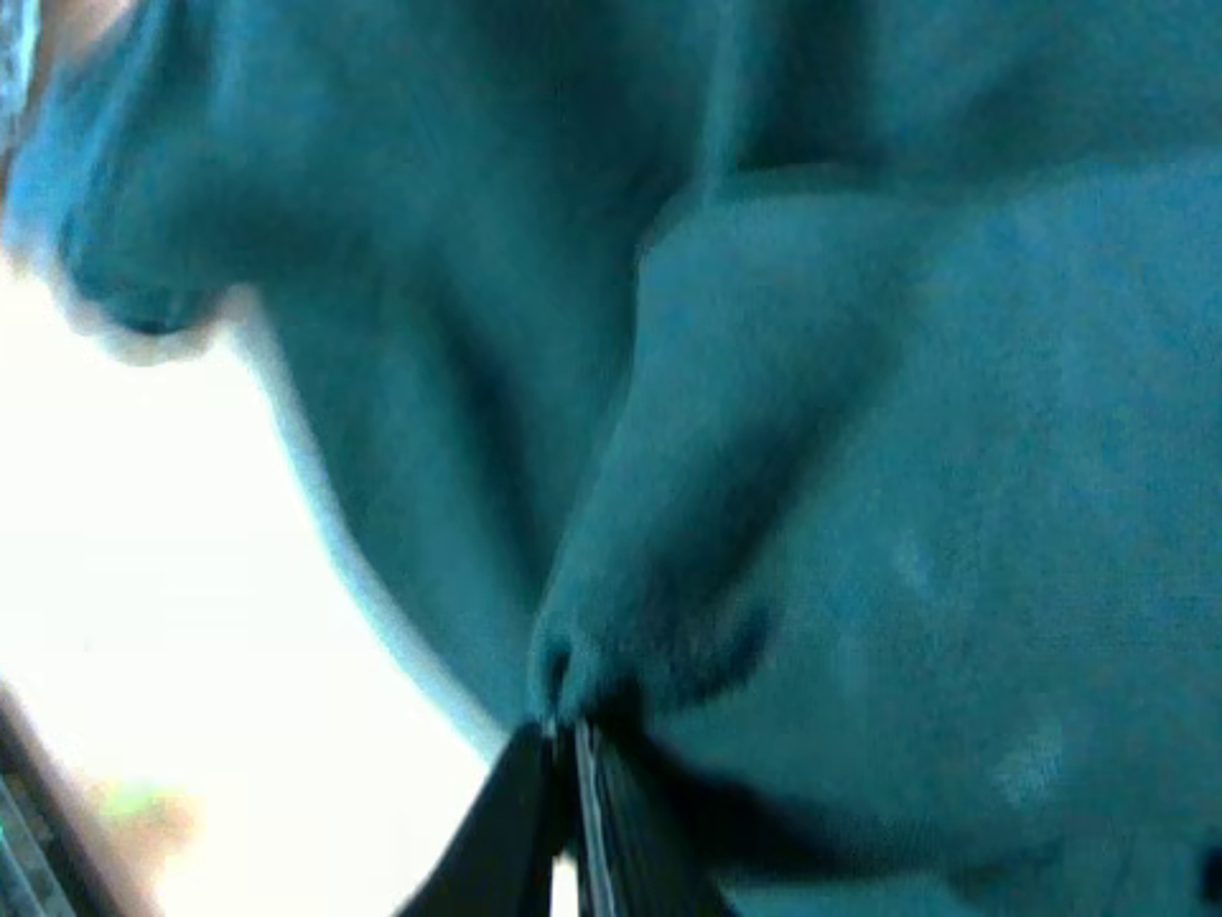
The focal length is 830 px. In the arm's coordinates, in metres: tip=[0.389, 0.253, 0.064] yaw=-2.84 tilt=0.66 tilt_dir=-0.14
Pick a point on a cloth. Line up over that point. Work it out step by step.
Cloth: at (808, 306)
Where the gripper would land: (714, 649)
Offset right in the image ≈ 0.006 m
Offset up in the image ≈ 0.052 m
Image right, in the arm's axes = (cos(yaw), sin(yaw)) = (cos(-2.84), sin(-2.84)) = (-0.955, -0.297)
Image up, in the arm's axes = (-sin(yaw), cos(yaw)) = (0.297, -0.955)
Move = offset right · image right + offset up · image up = 0.006 · (-0.955, -0.297) + 0.052 · (0.297, -0.955) = (0.010, -0.051) m
New position = tip + move = (0.389, 0.253) + (0.010, -0.051) = (0.399, 0.202) m
Length of the move = √(0.010² + (-0.051)²) = 0.052 m
Lined up before moving (within 0.02 m)? 0.052 ≥ 0.02, so no
